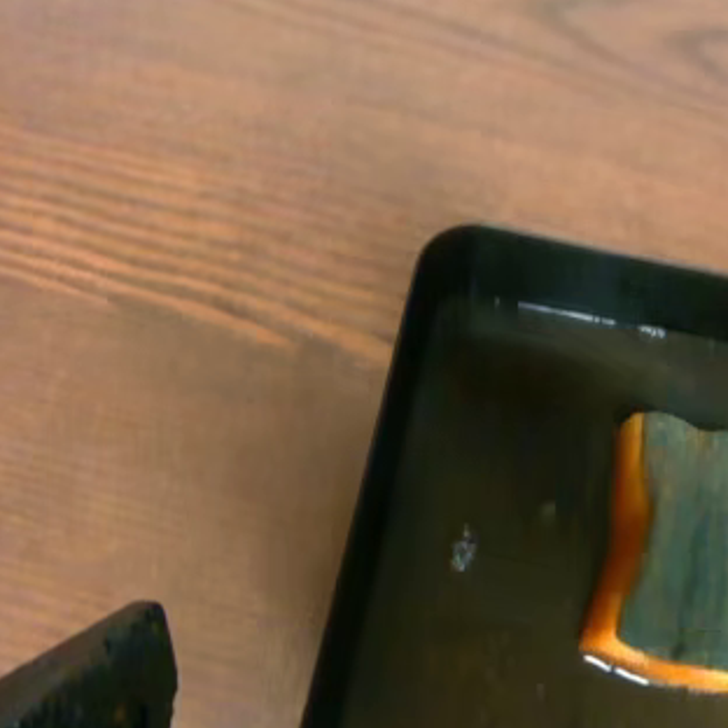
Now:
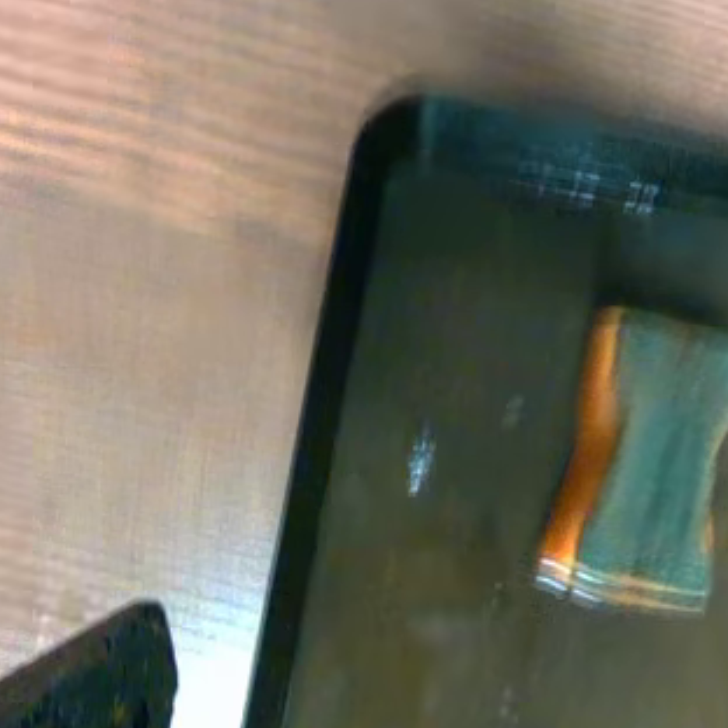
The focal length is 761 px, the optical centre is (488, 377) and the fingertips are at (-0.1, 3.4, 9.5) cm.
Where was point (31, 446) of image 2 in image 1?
[98, 531]
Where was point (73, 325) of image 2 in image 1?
[155, 421]
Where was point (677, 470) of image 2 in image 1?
[708, 553]
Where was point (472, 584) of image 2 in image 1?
[516, 668]
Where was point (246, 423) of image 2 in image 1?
[301, 517]
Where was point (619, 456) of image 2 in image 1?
[653, 538]
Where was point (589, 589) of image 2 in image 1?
[633, 669]
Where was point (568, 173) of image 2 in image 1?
[589, 309]
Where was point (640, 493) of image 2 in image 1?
[676, 574]
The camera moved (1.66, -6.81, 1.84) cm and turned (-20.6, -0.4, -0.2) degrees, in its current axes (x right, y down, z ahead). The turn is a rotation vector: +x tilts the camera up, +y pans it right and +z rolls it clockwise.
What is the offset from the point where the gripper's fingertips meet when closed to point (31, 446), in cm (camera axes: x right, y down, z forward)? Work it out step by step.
Match in image 1: (98, 531)
Lens distortion: small
With the camera's turn undone = (98, 531) rotated by (20.6, 0.4, 0.2) degrees = (107, 253)
Parallax in y = 253 - 446 = -193 px
Pixels from centre = 253 - 377 = -124 px
Depth = (focal length · move down - pixels from centre · move ahead) / parallax = (761 · (-6.81) - (-124) · 1.84) / (-193) = (-5182.41 - (-228.16)) / (-193) = -4954.25 / (-193) = 25.7 cm
Right of the camera = (x - centre x) · depth / focal length = (31 - 488) · 25.7 / 761 = -15.4 cm
Down from the camera = (y - centre y) · depth / focal length = (446 - 377) · 25.7 / 761 = 2.3 cm
From the fingertips = (right, down, depth) - fingertips = (-15.4, 2.3, 25.7) - (-0.1, 3.4, 9.5) = (-15.3, -1.1, 16.2) cm
Between the fingers? no
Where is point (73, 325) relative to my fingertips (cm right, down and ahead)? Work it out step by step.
Match in image 1: (155, 421)
Lens distortion: small
With the camera's turn undone = (155, 421) rotated by (20.6, 0.4, 0.2) degrees = (147, 139)
Parallax in y = 139 - 325 = -186 px
Pixels from centre = 139 - 377 = -238 px
Depth = (focal length · move down - pixels from centre · move ahead) / parallax = (761 · (-6.81) - (-238) · 1.84) / (-186) = (-5182.41 - (-437.92)) / (-186) = -4744.49 / (-186) = 25.5 cm
Right of the camera = (x - centre x) · depth / focal length = (73 - 488) · 25.5 / 761 = -13.9 cm
Down from the camera = (y - centre y) · depth / focal length = (325 - 377) · 25.5 / 761 = -1.7 cm
From the fingertips = (right, down, depth) - fingertips = (-13.9, -1.7, 25.5) - (-0.1, 3.4, 9.5) = (-13.8, -5.1, 16.0) cm
Between the fingers? no
